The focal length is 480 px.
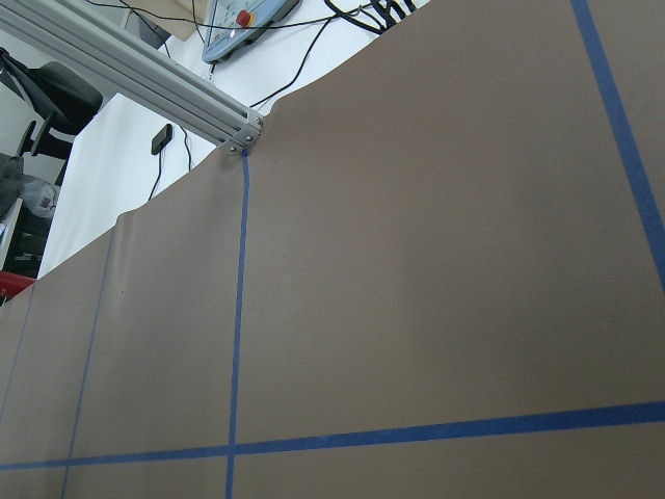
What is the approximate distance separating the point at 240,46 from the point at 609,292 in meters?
0.88

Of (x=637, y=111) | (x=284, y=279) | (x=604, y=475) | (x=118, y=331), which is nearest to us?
(x=604, y=475)

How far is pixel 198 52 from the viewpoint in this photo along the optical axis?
1.14m

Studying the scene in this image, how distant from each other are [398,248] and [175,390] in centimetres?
34.4

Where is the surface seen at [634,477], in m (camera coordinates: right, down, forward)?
(0.160, 0.122, 0.253)

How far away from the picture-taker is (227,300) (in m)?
0.56

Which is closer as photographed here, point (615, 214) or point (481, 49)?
point (615, 214)

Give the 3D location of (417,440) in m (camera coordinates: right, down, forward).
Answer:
(0.061, 0.138, 0.345)

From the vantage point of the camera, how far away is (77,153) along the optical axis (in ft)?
5.32

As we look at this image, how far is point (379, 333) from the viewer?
1.301 feet

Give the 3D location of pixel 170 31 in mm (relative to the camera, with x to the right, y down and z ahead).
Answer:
(-407, -543, 1202)

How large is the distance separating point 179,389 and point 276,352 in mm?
175

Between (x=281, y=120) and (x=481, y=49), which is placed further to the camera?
(x=281, y=120)

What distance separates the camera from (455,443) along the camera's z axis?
1.064 feet

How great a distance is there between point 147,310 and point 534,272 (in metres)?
0.55

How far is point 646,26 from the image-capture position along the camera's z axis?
322 mm

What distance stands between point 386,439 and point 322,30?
2.159 feet

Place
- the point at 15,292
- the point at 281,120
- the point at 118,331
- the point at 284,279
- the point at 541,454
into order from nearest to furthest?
the point at 541,454, the point at 284,279, the point at 281,120, the point at 118,331, the point at 15,292

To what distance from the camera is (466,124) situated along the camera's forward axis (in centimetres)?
40.2

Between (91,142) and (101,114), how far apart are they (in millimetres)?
102

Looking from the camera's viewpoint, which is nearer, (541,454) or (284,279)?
(541,454)

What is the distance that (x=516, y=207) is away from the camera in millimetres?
348

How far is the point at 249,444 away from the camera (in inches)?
18.12
